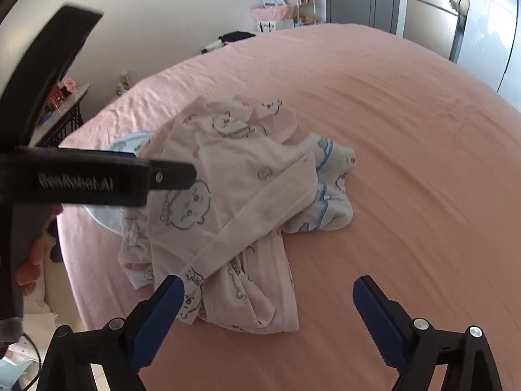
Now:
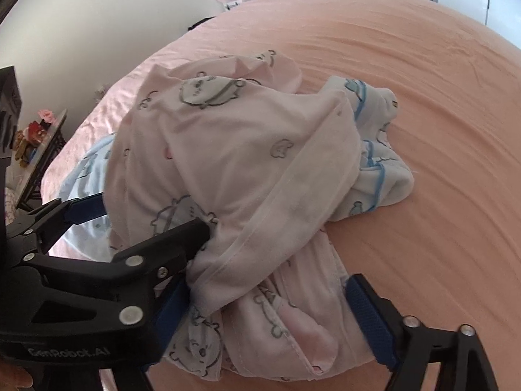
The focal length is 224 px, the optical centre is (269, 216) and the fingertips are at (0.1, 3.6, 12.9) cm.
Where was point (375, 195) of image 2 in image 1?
[319, 221]
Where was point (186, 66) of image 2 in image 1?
[219, 103]
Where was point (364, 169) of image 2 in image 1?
[315, 202]
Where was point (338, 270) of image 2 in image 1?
[286, 263]
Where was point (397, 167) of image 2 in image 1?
[339, 205]
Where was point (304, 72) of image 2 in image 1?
[300, 121]
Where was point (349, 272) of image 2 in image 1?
[291, 267]
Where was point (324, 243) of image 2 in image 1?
[280, 244]
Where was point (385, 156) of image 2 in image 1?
[334, 196]
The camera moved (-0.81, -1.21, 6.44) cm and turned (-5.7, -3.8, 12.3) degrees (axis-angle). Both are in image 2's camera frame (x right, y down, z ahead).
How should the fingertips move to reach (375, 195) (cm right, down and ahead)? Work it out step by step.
Same point in image 1: (319, 221)
Lens distortion: too large to triangulate
Depth ≈ 12.0 cm
Right of the camera ≈ 6.2 cm
Down from the camera ≈ -1.2 cm
From the fingertips = (right, down, depth) − fingertips = (6.2, -1.2, 12.0) − (0.1, 3.6, 12.9) = (6.1, -4.8, -0.9) cm
If I closed now, would that point be between the fingertips? no
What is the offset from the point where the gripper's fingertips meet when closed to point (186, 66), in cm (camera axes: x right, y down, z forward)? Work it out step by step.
Same point in image 1: (219, 103)
Lens distortion: too large to triangulate
Depth ≈ 11.8 cm
Right of the camera ≈ -5.6 cm
Down from the camera ≈ -10.1 cm
From the fingertips = (right, down, depth) − fingertips = (-5.6, -10.1, 11.8) − (0.1, 3.6, 12.9) = (-5.7, -13.7, -1.1) cm
If I closed now, would that point be between the fingertips? no
